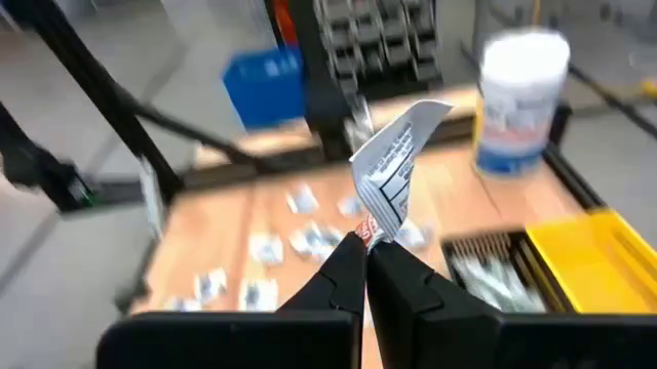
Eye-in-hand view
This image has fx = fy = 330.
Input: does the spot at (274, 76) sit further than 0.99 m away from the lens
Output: yes
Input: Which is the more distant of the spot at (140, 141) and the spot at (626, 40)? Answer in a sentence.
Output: The farther one is the spot at (626, 40).
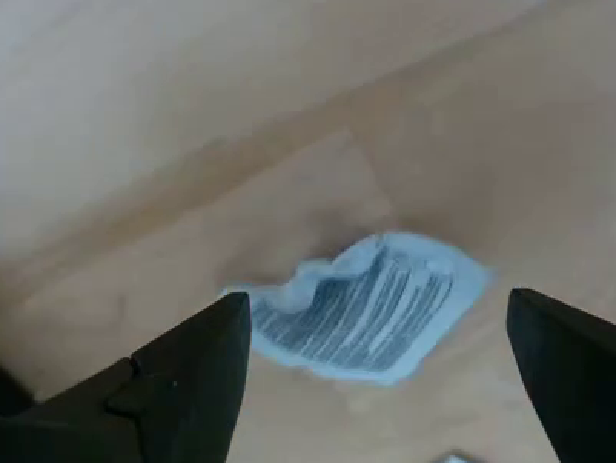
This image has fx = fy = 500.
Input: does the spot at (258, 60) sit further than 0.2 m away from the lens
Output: no
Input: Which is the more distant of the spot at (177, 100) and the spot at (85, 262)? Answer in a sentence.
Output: The farther one is the spot at (85, 262).
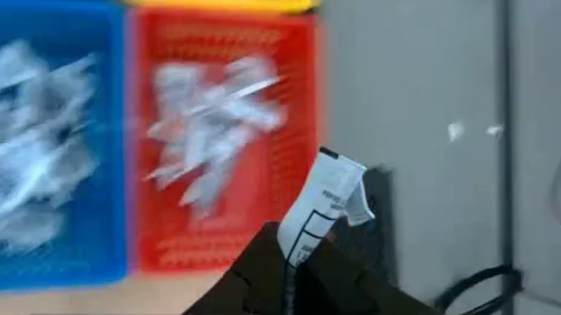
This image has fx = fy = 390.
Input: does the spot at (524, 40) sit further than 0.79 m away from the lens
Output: yes
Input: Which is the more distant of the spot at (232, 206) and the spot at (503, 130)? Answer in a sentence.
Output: The farther one is the spot at (503, 130).
